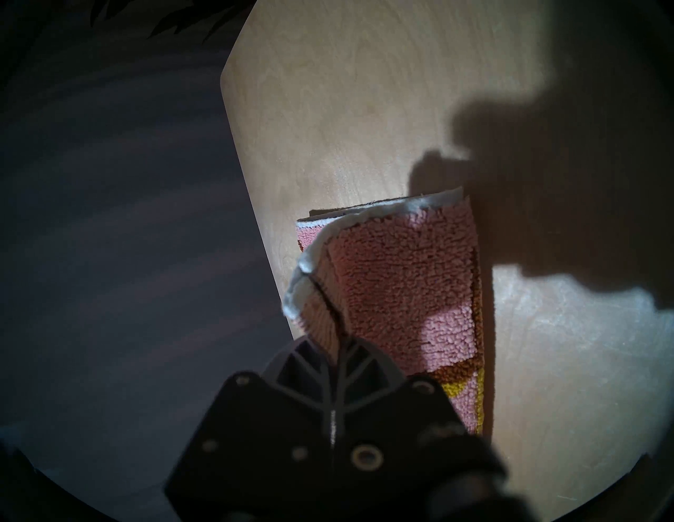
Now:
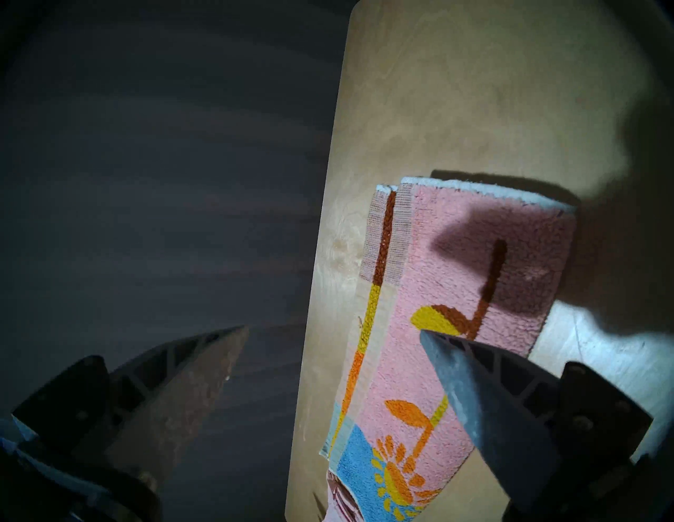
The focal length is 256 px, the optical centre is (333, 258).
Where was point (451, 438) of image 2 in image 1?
hidden
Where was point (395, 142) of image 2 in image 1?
[283, 192]
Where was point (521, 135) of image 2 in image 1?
[345, 162]
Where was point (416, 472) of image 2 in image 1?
hidden
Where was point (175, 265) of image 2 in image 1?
[185, 342]
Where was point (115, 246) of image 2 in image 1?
[128, 345]
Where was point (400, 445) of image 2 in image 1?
hidden
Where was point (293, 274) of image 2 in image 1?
hidden
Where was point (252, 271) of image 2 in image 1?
[256, 321]
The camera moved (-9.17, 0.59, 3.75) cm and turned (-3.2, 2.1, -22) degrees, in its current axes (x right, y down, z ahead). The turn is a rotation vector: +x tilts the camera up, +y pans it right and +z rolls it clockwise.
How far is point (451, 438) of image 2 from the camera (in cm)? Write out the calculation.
In image 1: hidden, so can't triangulate
Depth ≈ 16.6 cm
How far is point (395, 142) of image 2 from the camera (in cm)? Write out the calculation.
In image 1: (283, 192)
Lens distortion: small
With the camera's turn undone = (283, 192) rotated by (3.2, -2.1, 22) degrees = (304, 160)
Disparity in x = 304 − 395 = -91 px
Pixels from centre = 304 − 333 = -29 px
Depth = (focal length × move right − pixels from centre × move ahead) ÷ disparity = (256 × (-9.17) − (-29) × 3.75) ÷ (-91) = (-2347.52 − (-108.75)) ÷ (-91) = -2238.77 ÷ (-91) = 24.6 cm
